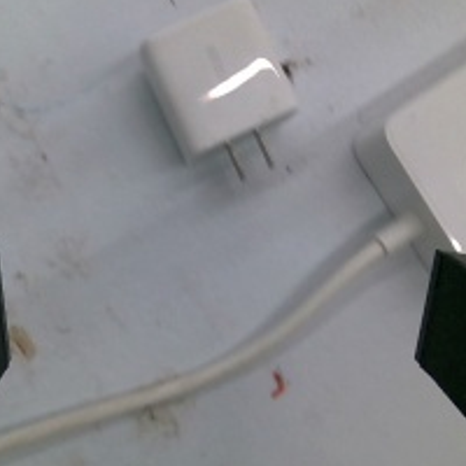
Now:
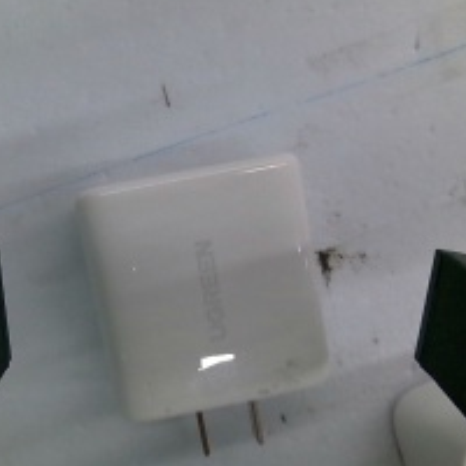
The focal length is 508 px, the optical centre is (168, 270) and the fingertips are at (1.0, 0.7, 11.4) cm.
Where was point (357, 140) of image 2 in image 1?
out of view
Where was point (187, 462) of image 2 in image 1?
[236, 206]
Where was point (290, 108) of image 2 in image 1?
out of view
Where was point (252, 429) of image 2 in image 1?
[265, 159]
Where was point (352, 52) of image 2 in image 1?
out of view
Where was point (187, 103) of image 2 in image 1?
[184, 1]
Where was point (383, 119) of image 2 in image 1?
out of view
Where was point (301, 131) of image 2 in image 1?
out of view
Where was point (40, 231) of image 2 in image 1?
[122, 92]
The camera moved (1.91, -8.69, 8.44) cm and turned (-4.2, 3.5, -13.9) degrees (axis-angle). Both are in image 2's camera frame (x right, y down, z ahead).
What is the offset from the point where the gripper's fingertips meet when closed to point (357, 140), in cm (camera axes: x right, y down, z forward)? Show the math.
In image 1: out of view, so can't triangulate
Depth by eye ≈ 12.8 cm
Right of the camera = (x - centre x) × depth / focal length = (357 - 168) × 12.8 / 508 = 4.8 cm
Down from the camera = (y - centre y) × depth / focal length = (140 - 270) × 12.8 / 508 = -3.3 cm
From the fingertips = (right, down, depth) - fingertips = (4.8, -3.3, 12.8) - (1.0, 0.7, 11.4) = (3.8, -4.0, 1.4) cm
Between the fingers? no
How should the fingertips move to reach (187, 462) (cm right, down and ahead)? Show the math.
In image 1: (236, 206)
Lens distortion: small
Corrected for the turn = (236, 206) rotated by (4.2, -3.5, 13.9) degrees = (223, 183)
Shift in y = 183 - 462 = -279 px
Pixels from centre = 183 - 270 = -87 px
Depth = (focal length × move down - pixels from centre × move ahead) / shift = (508 × (-8.69) - (-87) × 8.44) / (-279) = (-4414.52 - (-734.28)) / (-279) = -3680.24 / (-279) = 13.2 cm
Right of the camera = (x - centre x) × depth / focal length = (187 - 168) × 13.2 / 508 = 0.5 cm
Down from the camera = (y - centre y) × depth / focal length = (462 - 270) × 13.2 / 508 = 5.0 cm
From the fingertips = (right, down, depth) - fingertips = (0.5, 5.0, 13.2) - (1.0, 0.7, 11.4) = (-0.5, 4.3, 1.8) cm
Between the fingers? no
